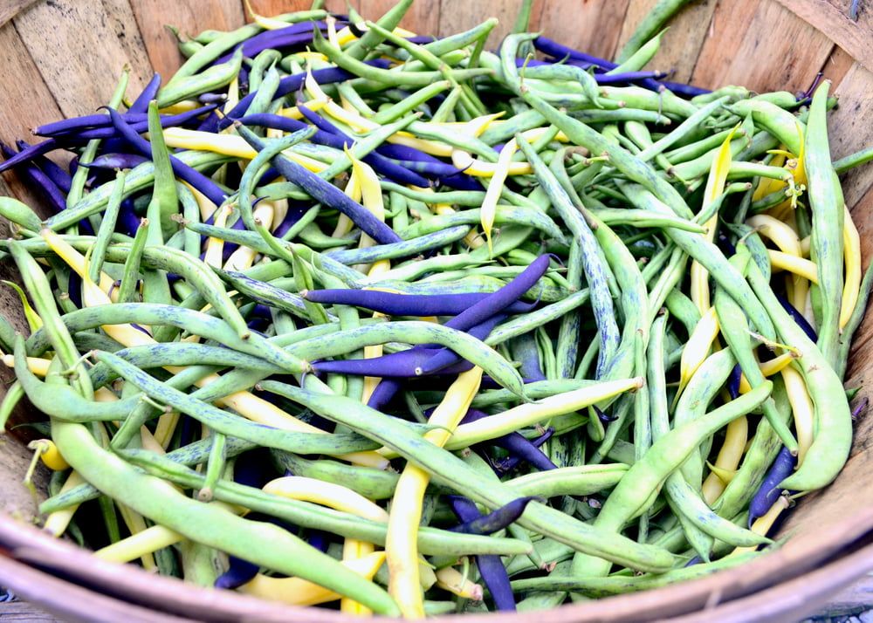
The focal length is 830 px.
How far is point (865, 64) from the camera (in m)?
0.441
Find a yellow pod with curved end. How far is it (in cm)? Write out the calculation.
Position in the image: (415, 496)
Edges: (401, 612), (458, 374)
Apparent size = √((458 − 401)² + (612 − 374)²) = 245 px
Physical size ≈ 9.0 cm
Depth = focal length × physical size / apparent size = 830 × 9.0 / 245 = 30.5 cm
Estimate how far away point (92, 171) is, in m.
0.442
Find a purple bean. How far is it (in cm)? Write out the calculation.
Position in the image: (406, 301)
Edges: (301, 294), (528, 308)
Apparent size = √((528 − 301)² + (308 − 294)²) = 227 px
Physical size ≈ 9.8 cm
Depth = focal length × physical size / apparent size = 830 × 9.8 / 227 = 35.8 cm
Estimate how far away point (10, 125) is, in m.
0.436
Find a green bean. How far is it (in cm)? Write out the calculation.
Position in the image: (471, 479)
Edges: (265, 381), (670, 566)
Apparent size = √((670 − 265)² + (566 − 381)²) = 445 px
Physical size ≈ 16.6 cm
Depth = focal length × physical size / apparent size = 830 × 16.6 / 445 = 31.0 cm
